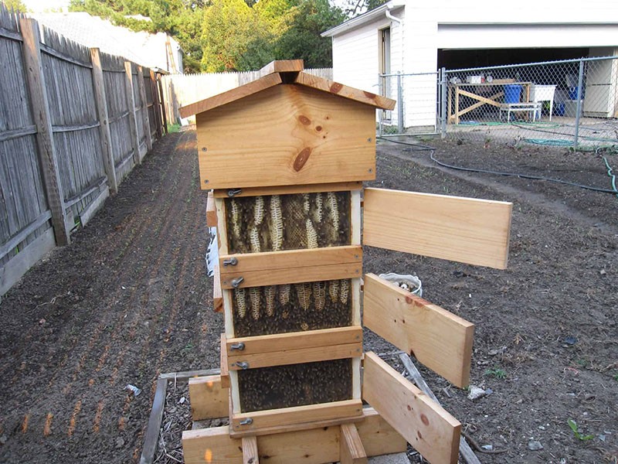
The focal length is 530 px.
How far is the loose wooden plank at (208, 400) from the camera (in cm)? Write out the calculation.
Opposite edges: (208, 375), (208, 419)
True size ≈ 22.4 cm
Size in the image = 419 - 375 = 44 px
Depth = focal length × true size / size in the image = 530 × 22.4 / 44 = 269.8 cm
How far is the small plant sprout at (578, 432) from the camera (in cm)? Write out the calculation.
Opposite edges: (567, 419), (592, 439)
True size ≈ 16.0 cm
Size in the image = √((592 - 567)² + (439 - 419)²) = 32 px
Depth = focal length × true size / size in the image = 530 × 16.0 / 32 = 265.0 cm
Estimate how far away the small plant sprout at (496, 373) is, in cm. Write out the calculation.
Opposite edges: (485, 371), (506, 376)
True size ≈ 13.4 cm
Size in the image = √((506 - 485)² + (376 - 371)²) = 22 px
Depth = focal length × true size / size in the image = 530 × 13.4 / 22 = 322.8 cm
